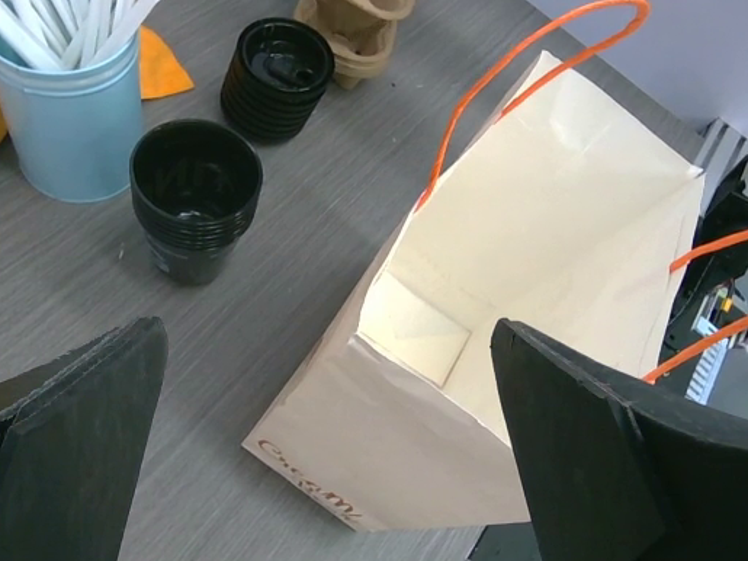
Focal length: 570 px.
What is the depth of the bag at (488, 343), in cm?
36.5
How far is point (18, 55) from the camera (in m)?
0.410
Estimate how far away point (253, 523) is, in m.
0.415
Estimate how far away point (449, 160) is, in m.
0.630
